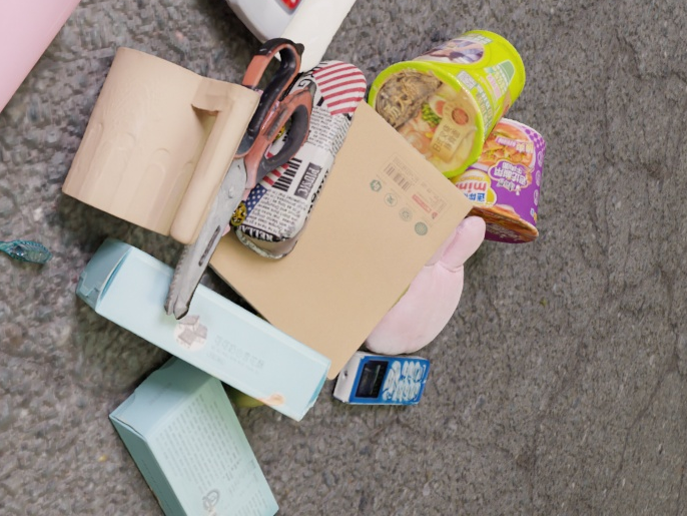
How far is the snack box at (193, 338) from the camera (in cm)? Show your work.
Edge pixels: (87, 264), (318, 394)
Physical span parallel to the image plane ~ 18.7 cm
Span in the image = sqrt((318 - 87)**2 + (394 - 264)**2) = 265 px
Focal length ~ 920 px
Distance from the camera = focal length * physical span / span in the image = 920 * 18.7 / 265 = 64.9 cm
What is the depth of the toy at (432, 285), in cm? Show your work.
Edge pixels: (483, 219), (376, 353)
Physical span parallel to the image plane ~ 16.1 cm
Span in the image = sqrt((483 - 376)**2 + (353 - 219)**2) = 171 px
Distance from the camera = focal length * physical span / span in the image = 920 * 16.1 / 171 = 86.6 cm
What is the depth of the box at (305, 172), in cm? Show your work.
Edge pixels: (344, 62), (255, 253)
Physical span parallel to the image plane ~ 16.3 cm
Span in the image = sqrt((344 - 255)**2 + (253 - 62)**2) = 211 px
Distance from the camera = focal length * physical span / span in the image = 920 * 16.3 / 211 = 71.1 cm
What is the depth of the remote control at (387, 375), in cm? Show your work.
Edge pixels: (337, 376), (425, 383)
Physical span parallel to the image plane ~ 8.6 cm
Span in the image = sqrt((425 - 337)**2 + (383 - 376)**2) = 88 px
Distance from the camera = focal length * physical span / span in the image = 920 * 8.6 / 88 = 89.9 cm
